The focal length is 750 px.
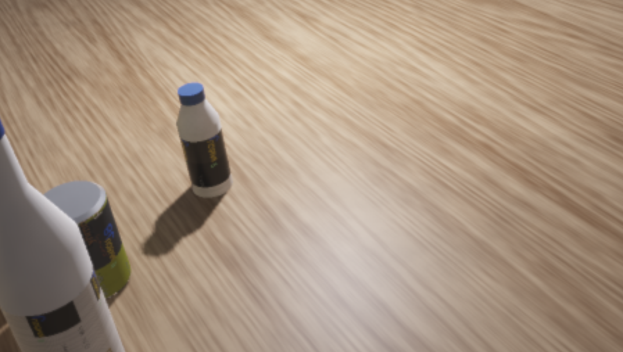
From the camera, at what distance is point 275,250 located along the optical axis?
80.6 centimetres

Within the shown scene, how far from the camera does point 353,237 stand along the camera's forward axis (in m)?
0.809

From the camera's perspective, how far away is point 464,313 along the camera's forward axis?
70.6cm

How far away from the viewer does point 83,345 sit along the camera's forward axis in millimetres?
580

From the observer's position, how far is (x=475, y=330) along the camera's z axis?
0.688 meters

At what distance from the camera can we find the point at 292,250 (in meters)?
0.803

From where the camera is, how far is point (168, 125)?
3.425 ft
